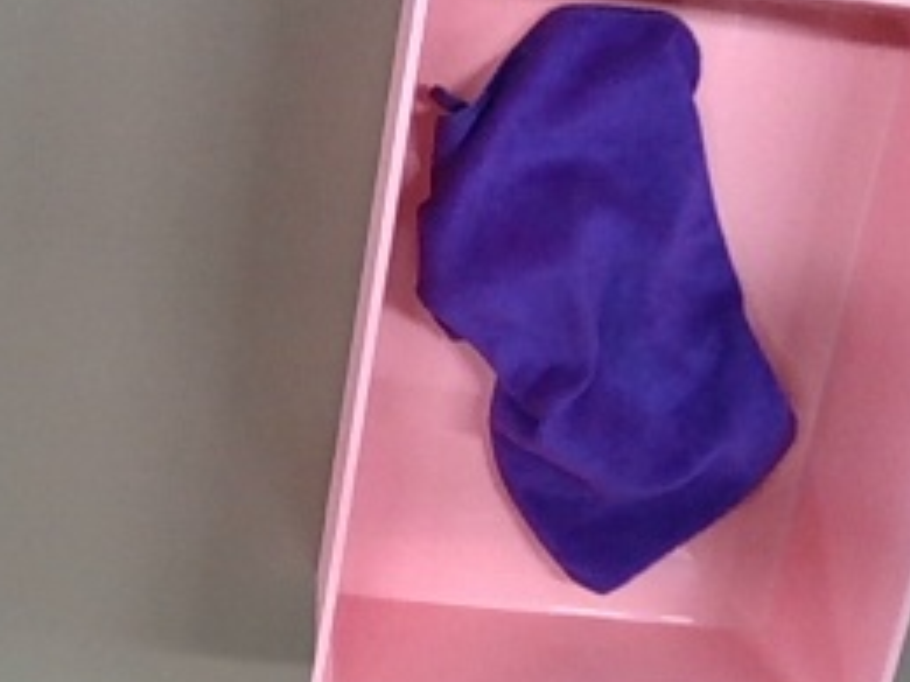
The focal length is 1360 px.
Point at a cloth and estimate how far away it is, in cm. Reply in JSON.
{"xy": [600, 302], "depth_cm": 58.3}
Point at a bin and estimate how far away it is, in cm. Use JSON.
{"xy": [358, 386], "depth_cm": 53.5}
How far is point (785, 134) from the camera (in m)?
0.60
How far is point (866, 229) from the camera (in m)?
0.61
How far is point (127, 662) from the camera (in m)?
0.66
